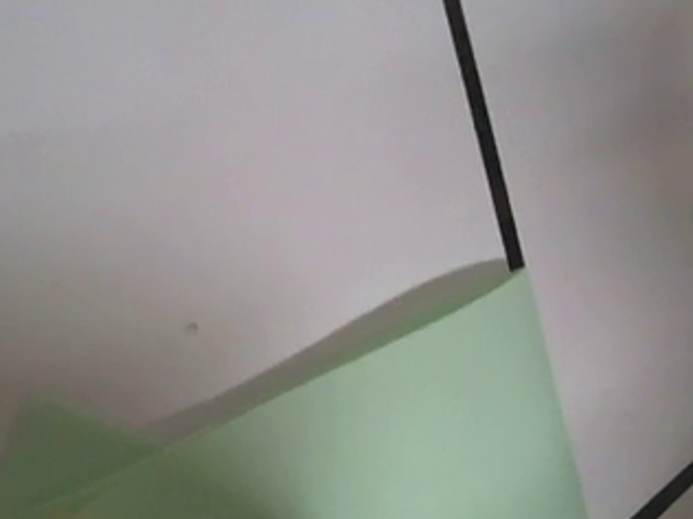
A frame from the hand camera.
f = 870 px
<question>In this image, which is closer: point 661,44 or point 64,491?</question>
<answer>point 64,491</answer>
<question>Distance of point 661,44 relative to point 373,377?</question>
<answer>3.7 inches</answer>
<question>Please report the distance between the lens and point 674,388.</question>
<answer>6.1 inches</answer>
<question>Tell me the depth offset from point 152,412 to point 691,106.</question>
<answer>3.2 inches</answer>
<question>What's the camera depth reading for point 650,167?</question>
<answer>6.1 inches</answer>
<question>How far does point 373,377 lie from the point of view of this shot?</question>
<answer>4.2 inches</answer>
<question>Now find how far point 64,491 is from point 691,106.</question>
<answer>5.4 inches</answer>
